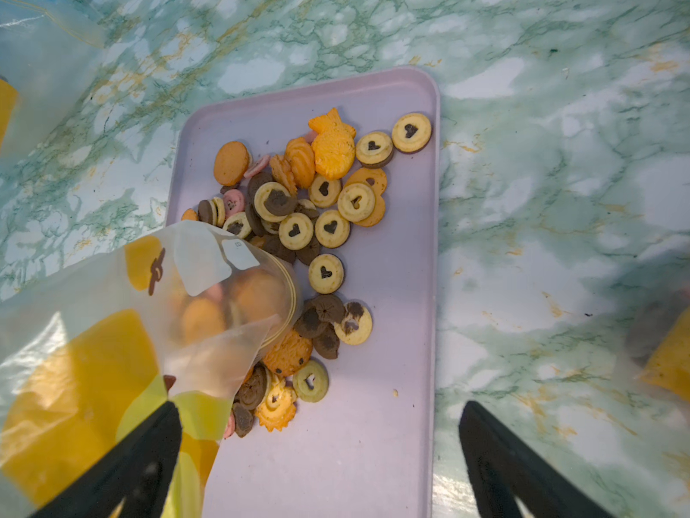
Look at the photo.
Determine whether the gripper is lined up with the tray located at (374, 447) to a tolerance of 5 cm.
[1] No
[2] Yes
[1]
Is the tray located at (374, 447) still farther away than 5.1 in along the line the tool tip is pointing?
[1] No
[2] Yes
[1]
